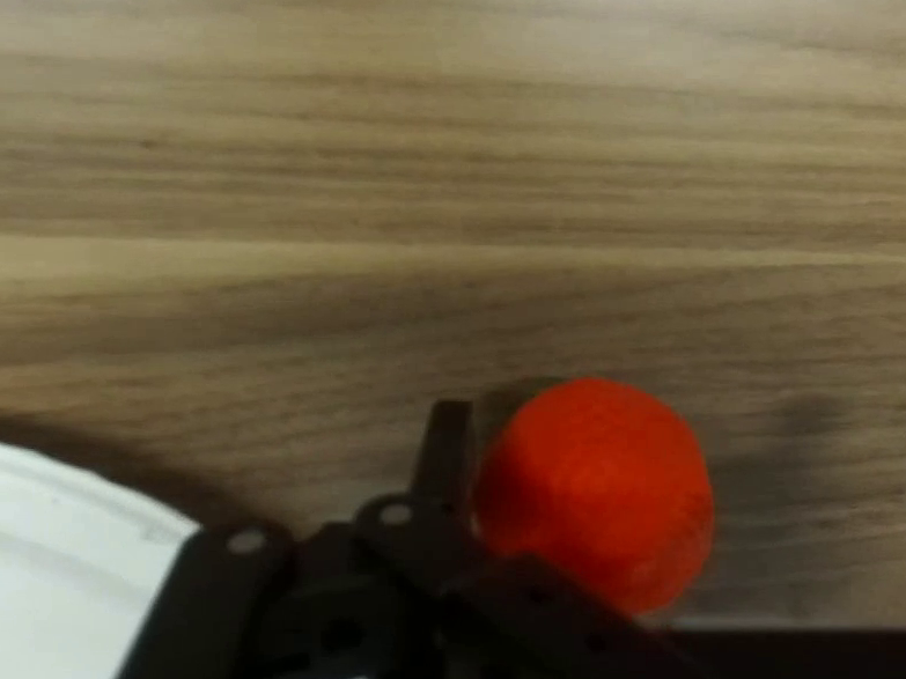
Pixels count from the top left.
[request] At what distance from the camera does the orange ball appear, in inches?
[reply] It's 5.6 inches away.
